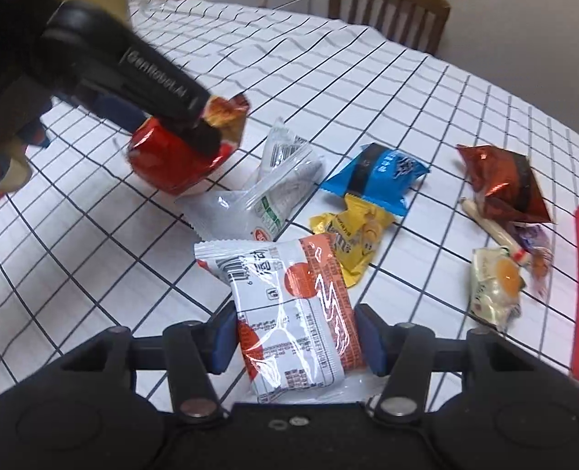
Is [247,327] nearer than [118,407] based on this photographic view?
No

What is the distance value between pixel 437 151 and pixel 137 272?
12.03 inches

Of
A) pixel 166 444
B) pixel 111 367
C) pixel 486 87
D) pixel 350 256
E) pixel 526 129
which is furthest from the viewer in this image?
pixel 486 87

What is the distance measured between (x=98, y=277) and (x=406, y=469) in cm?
24.6

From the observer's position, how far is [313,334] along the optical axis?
13.3 cm

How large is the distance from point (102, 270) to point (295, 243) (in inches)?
6.53

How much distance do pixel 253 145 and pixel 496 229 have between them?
237mm

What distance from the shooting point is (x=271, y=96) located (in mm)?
369

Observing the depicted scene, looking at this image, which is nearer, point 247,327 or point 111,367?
point 111,367

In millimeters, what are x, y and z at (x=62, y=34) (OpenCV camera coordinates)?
(-85, -73, 88)

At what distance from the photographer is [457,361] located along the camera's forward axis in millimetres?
81

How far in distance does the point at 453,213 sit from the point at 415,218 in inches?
1.59

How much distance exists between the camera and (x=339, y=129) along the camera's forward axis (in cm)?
33.8

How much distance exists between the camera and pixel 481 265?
214mm

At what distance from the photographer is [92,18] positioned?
0.092 metres

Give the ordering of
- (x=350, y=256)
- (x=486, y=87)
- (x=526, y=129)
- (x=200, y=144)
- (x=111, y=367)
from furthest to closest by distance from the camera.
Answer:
(x=486, y=87) > (x=526, y=129) > (x=350, y=256) > (x=200, y=144) > (x=111, y=367)

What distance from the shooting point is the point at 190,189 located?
0.280 metres

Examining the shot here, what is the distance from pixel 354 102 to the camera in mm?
370

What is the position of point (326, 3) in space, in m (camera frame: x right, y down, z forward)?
(0.128, -0.855, 1.040)

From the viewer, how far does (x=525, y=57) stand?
809mm

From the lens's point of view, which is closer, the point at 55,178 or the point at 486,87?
the point at 55,178

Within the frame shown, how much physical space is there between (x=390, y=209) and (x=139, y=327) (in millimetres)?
195

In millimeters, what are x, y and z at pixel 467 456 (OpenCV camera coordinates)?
(28, 35, 40)
